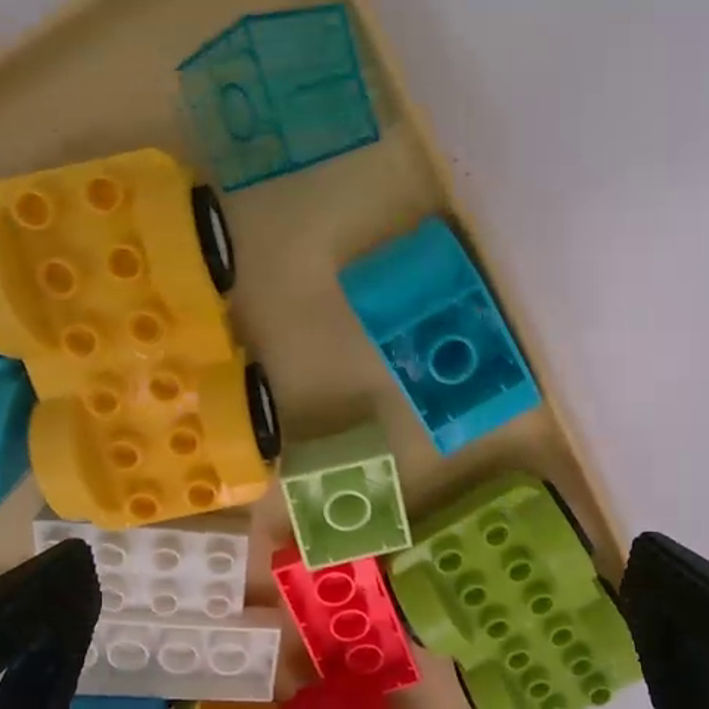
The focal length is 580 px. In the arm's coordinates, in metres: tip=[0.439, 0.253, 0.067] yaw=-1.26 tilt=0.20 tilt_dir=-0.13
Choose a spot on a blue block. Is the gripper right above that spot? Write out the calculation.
Blue block: pixel (443, 337)
Going straight down, the gripper lands at: (337, 399)
Gap right in the picture ≈ 0.028 m
Gap up in the picture ≈ 0.022 m
Picture right, in the arm's axes = (cos(yaw), sin(yaw)) = (cos(-1.26), sin(-1.26)) = (0.306, -0.952)
Picture up, in the arm's axes = (-sin(yaw), cos(yaw)) = (0.952, 0.306)
Move = gap right × picture right + gap up × picture up = 0.028 × (0.306, -0.952) + 0.022 × (0.952, 0.306) = (0.030, -0.020) m
Goal = tip + move = (0.439, 0.253) + (0.030, -0.020) = (0.469, 0.233) m
Length of the move = √(0.030² + (-0.020)²) = 0.036 m
Lined up (within 0.02 m)? 0.036 ≥ 0.02, so no
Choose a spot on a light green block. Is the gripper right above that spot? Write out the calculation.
Light green block: pixel (347, 507)
Going straight down, the gripper lands at: (337, 399)
Gap right in the picture ≈ 0.003 m
Gap up in the picture ≈ -0.028 m
Picture right, in the arm's axes = (cos(yaw), sin(yaw)) = (cos(-1.26), sin(-1.26)) = (0.306, -0.952)
Picture up, in the arm's axes = (-sin(yaw), cos(yaw)) = (0.952, 0.306)
Move = gap right × picture right + gap up × picture up = 0.003 × (0.306, -0.952) + (-0.028) × (0.952, 0.306) = (-0.026, -0.011) m
Goal = tip + move = (0.439, 0.253) + (-0.026, -0.011) = (0.413, 0.242) m
Length of the move = √((-0.026)² + (-0.011)²) = 0.028 m
Lined up (within 0.02 m)? 0.028 ≥ 0.02, so no
